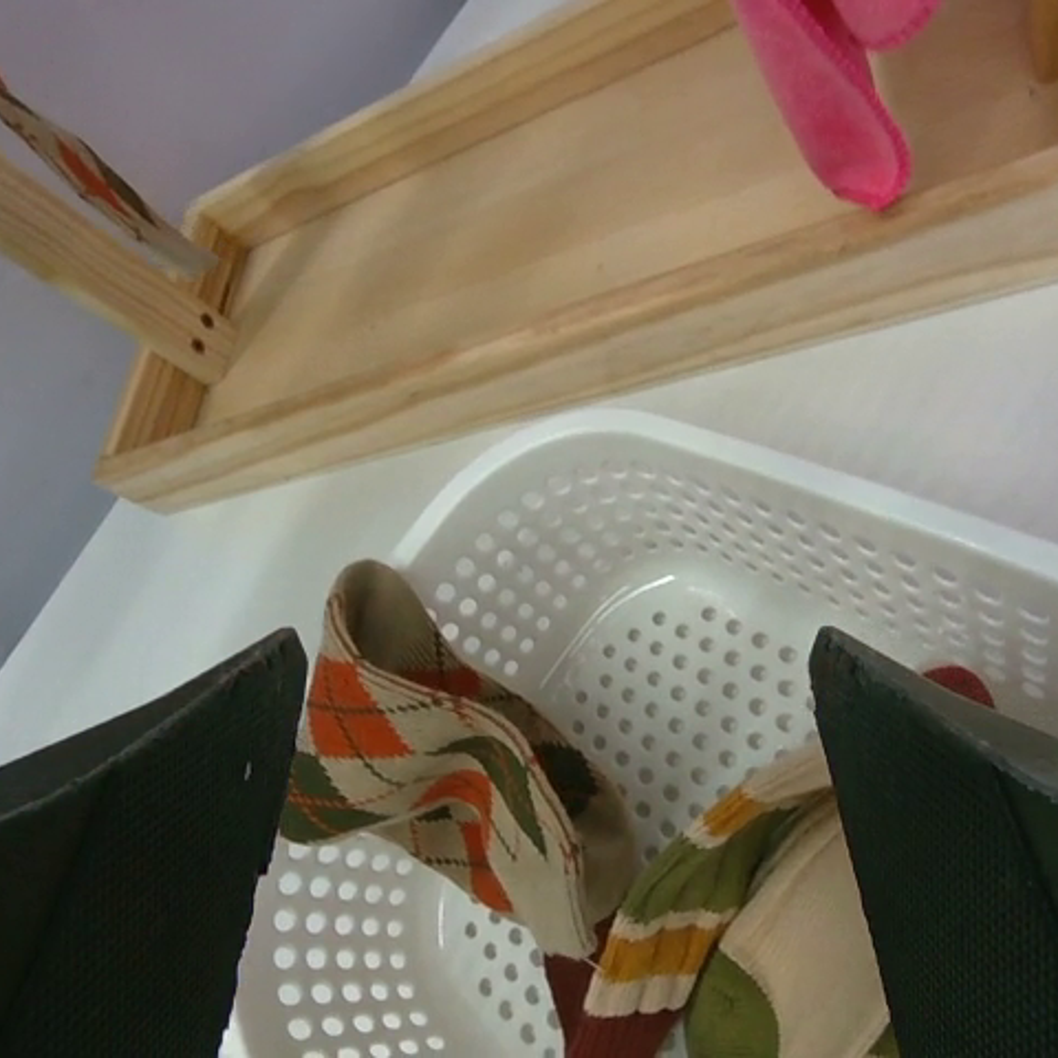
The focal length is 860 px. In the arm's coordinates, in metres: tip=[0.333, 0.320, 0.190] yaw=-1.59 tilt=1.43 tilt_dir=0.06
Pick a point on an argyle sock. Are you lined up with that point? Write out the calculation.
Argyle sock: at (787, 986)
Where the gripper would land if lowered vertically: (780, 803)
Offset right in the image: about -0.008 m
Offset up in the image: about -0.045 m
Image right, in the arm's axes = (cos(yaw), sin(yaw)) = (cos(-1.59), sin(-1.59)) = (-0.019, -1.000)
Image up, in the arm's axes = (-sin(yaw), cos(yaw)) = (1.000, -0.019)
Move = offset right * image right + offset up * image up = -0.008 * (-0.019, -1.000) + (-0.045) * (1.000, -0.019) = (-0.045, 0.009) m
New position = tip + move = (0.333, 0.320) + (-0.045, 0.009) = (0.288, 0.329) m
Length of the move = sqrt((-0.045)^2 + 0.009^2) = 0.046 m
Lined up (within 0.02 m)? 0.046 >= 0.02, so no
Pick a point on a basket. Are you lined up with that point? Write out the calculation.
Basket: at (642, 571)
Where the gripper would land if lowered vertically: (780, 803)
Offset right in the image: about -0.053 m
Offset up in the image: about 0.106 m
Image right, in the arm's axes = (cos(yaw), sin(yaw)) = (cos(-1.59), sin(-1.59)) = (-0.019, -1.000)
Image up, in the arm's axes = (-sin(yaw), cos(yaw)) = (1.000, -0.019)
Move = offset right * image right + offset up * image up = -0.053 * (-0.019, -1.000) + 0.106 * (1.000, -0.019) = (0.107, 0.051) m
New position = tip + move = (0.333, 0.320) + (0.107, 0.051) = (0.440, 0.371) m
Length of the move = sqrt(0.107^2 + 0.051^2) = 0.119 m
Lined up (within 0.02 m)? 0.119 >= 0.02, so no
